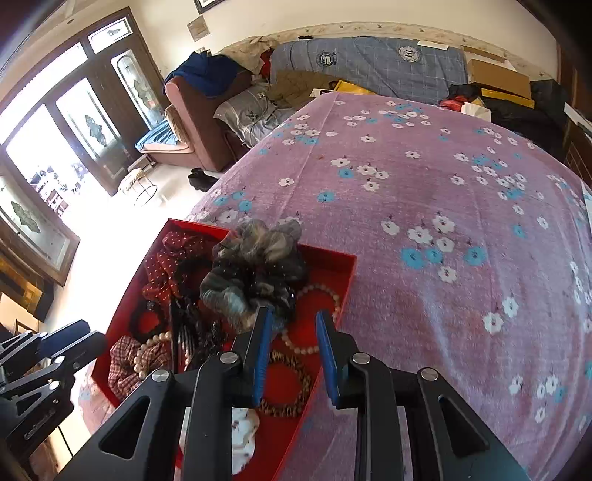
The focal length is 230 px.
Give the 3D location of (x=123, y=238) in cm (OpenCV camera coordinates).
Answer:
(-162.7, -15.8, 174.4)

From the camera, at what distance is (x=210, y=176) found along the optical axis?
1.79 meters

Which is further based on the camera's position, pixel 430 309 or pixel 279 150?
pixel 279 150

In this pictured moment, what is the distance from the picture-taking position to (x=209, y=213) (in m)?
0.30

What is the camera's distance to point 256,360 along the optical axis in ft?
0.26

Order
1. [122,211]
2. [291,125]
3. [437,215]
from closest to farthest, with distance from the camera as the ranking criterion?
[437,215] < [291,125] < [122,211]

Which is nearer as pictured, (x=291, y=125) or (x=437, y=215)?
(x=437, y=215)

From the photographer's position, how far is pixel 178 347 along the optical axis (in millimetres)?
168

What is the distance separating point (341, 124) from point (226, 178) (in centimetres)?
24.5

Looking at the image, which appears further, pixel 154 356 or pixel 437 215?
pixel 437 215

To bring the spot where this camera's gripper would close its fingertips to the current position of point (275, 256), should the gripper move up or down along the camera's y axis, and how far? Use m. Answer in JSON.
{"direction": "up", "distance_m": 0.036}

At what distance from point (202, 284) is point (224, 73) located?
1.73m

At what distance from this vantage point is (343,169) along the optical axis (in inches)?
11.91

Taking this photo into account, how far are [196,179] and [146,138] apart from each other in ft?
4.56

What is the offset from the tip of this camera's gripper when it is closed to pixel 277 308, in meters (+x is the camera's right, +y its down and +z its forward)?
(-0.013, 0.006, 0.046)

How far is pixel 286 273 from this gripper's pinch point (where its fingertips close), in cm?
5.8

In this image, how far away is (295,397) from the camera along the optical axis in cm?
16.0

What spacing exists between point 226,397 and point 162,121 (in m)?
3.37

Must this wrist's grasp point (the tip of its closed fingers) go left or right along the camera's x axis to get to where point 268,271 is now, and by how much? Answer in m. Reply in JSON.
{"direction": "left", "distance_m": 0.021}

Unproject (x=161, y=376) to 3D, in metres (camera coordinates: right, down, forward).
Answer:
(-0.048, 0.044, 0.064)

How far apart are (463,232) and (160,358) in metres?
0.36

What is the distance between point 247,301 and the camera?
179mm

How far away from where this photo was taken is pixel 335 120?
0.39 meters

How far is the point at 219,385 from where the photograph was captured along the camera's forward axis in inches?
2.44

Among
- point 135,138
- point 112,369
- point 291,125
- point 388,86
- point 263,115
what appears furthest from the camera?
point 135,138

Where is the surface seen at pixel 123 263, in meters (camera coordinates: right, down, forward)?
(-1.441, 0.075, 1.542)

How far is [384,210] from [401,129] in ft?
0.73
